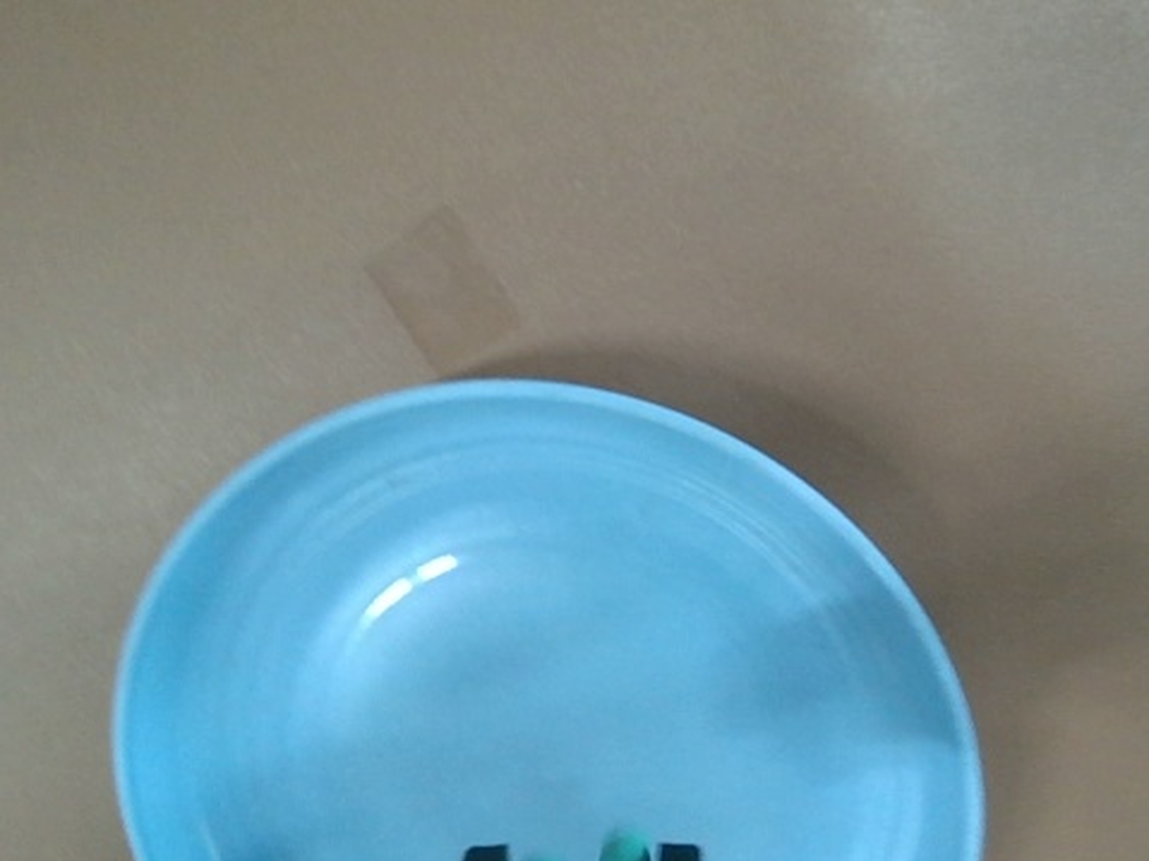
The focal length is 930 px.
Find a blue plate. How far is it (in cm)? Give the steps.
Pixel: (533, 615)
Edge pixels: (119, 701), (953, 678)
Apparent size = √((953 − 119)² + (701 − 678)²) = 834 px
Real size ≈ 18.4 cm
Distance from the camera = focal length × real size ÷ apparent size = 930 × 18.4 ÷ 834 = 20.5 cm
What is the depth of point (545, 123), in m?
0.191
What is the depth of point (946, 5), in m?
0.177
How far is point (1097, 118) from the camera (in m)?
0.180
